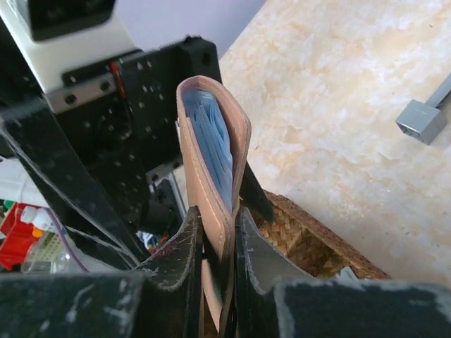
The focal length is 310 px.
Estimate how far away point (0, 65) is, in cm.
18.6
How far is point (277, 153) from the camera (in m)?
0.471
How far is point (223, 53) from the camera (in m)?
0.731
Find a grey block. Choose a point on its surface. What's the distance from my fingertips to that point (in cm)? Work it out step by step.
Where the fingertips would meet: pixel (223, 213), depth ≈ 14.9 cm
Grey block: pixel (421, 121), depth ≈ 30.5 cm
Ahead = object depth - fingertip depth = 30.5 - 14.9 = 15.6 cm
Right of the fingertips ≈ 19.6 cm
Down from the fingertips ≈ -7.1 cm
Distance = √(ahead² + right² + down²) = √(15.6² + 19.6² + (-7.1)²) = 26.0 cm
